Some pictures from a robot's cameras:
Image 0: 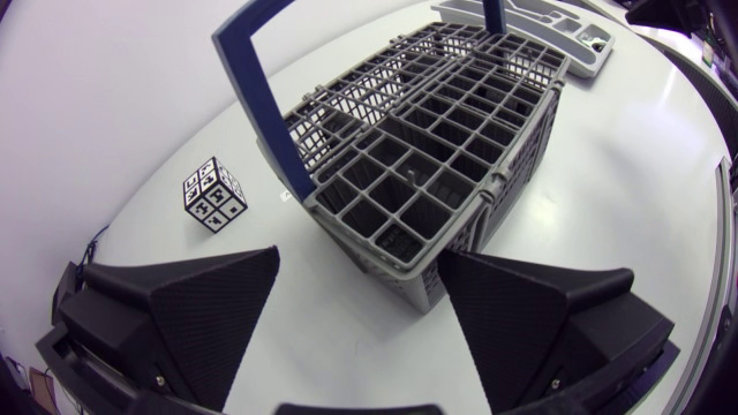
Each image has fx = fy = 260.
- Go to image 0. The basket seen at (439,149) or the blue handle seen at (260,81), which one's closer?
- the blue handle
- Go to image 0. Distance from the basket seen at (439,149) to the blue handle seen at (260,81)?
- ~0.094 meters
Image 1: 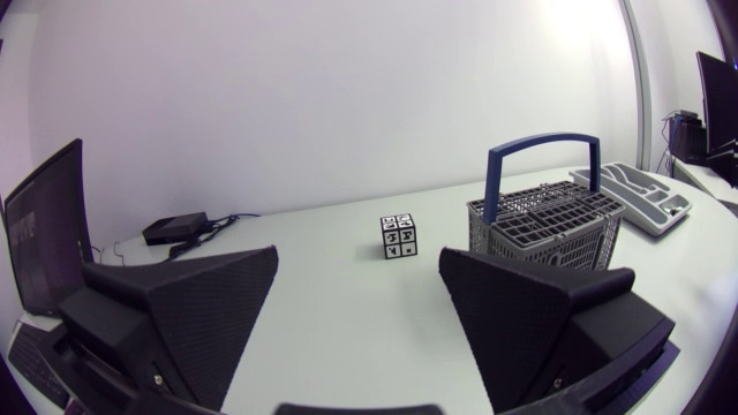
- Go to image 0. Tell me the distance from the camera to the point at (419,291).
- ~0.121 meters
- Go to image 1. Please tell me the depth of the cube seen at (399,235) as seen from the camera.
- ~0.453 meters
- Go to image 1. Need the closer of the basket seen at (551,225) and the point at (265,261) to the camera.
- the point at (265,261)
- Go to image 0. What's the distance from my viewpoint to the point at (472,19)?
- ~0.380 meters
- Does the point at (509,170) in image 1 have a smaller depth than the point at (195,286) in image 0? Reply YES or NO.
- NO
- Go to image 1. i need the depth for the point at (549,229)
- ~0.239 meters
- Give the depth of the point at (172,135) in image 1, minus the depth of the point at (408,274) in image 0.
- 0.645 meters
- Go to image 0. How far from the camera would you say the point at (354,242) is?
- ~0.111 meters
